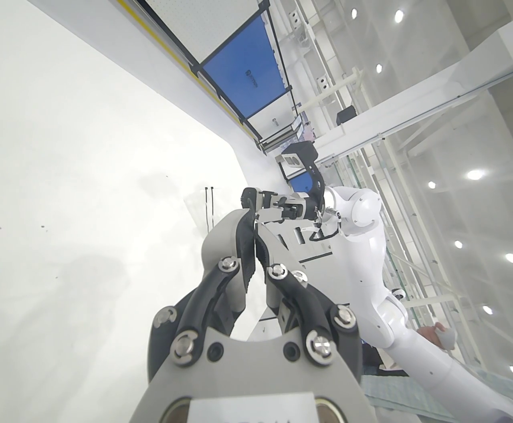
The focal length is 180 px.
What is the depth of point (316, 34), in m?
3.726
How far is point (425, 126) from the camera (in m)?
3.064
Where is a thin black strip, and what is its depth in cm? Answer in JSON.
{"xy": [316, 256], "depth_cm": 114.3}
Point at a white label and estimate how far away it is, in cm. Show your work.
Pixel: (285, 407)
Edges: (189, 407), (315, 407)
Span in pixels = 315 - 189 = 126 px
Actual span ≈ 3.3 cm
Depth = focal length * actual span / span in pixels = 180 * 3.3 / 126 = 4.7 cm
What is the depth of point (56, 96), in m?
0.220
